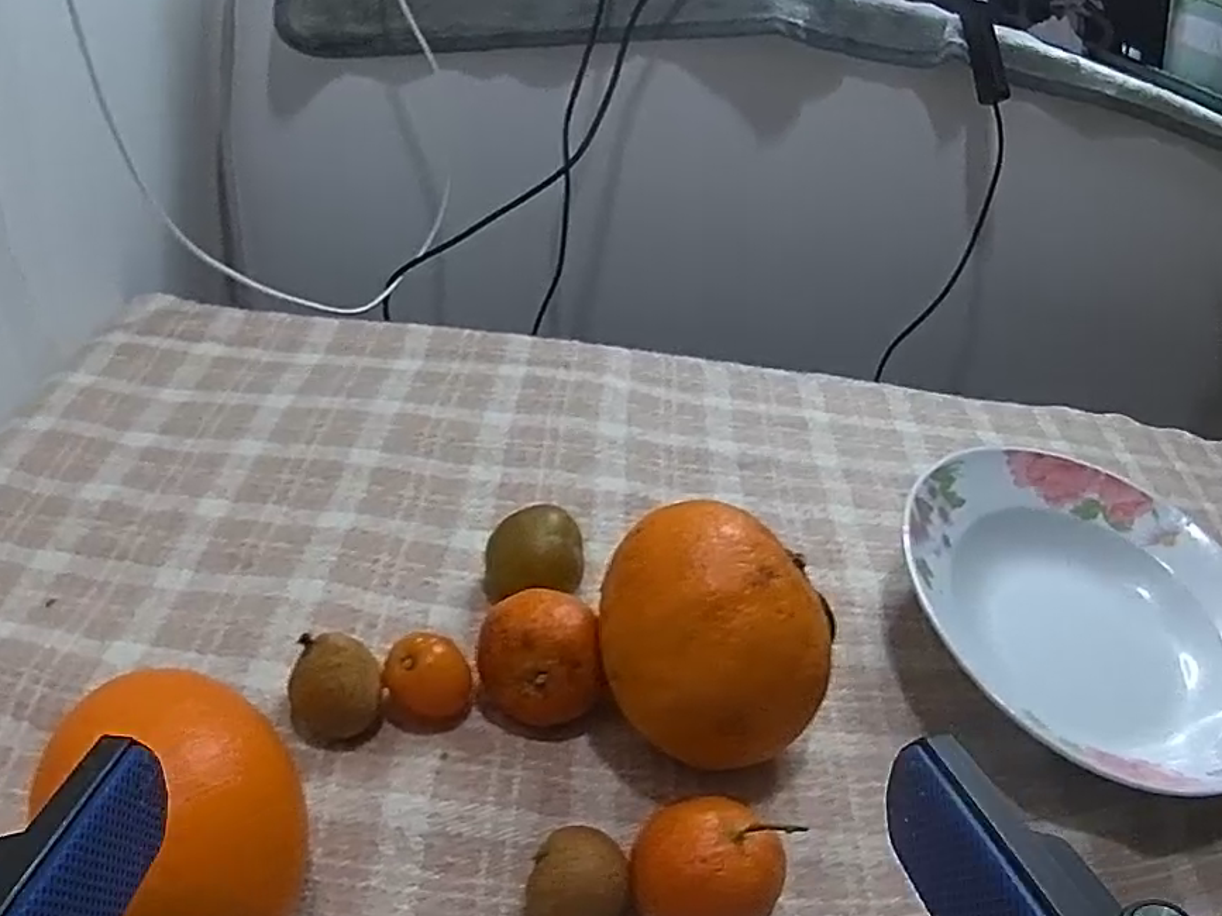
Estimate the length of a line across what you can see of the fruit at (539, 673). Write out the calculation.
Actual span ≈ 4.2 cm
Opposite edges: (531, 586), (546, 734)
Span in pixels = sqrt((546 - 531)^2 + (734 - 586)^2) = 149 px
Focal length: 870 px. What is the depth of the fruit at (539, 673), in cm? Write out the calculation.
Depth = focal length * actual span / span in pixels = 870 * 4.2 / 149 = 24.5 cm
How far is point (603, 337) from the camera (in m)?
0.608
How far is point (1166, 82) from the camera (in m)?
0.509
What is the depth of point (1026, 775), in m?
0.231
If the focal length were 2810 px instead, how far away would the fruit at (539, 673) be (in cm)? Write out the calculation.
Depth = focal length * actual span / span in pixels = 2810 * 4.2 / 149 = 79.2 cm
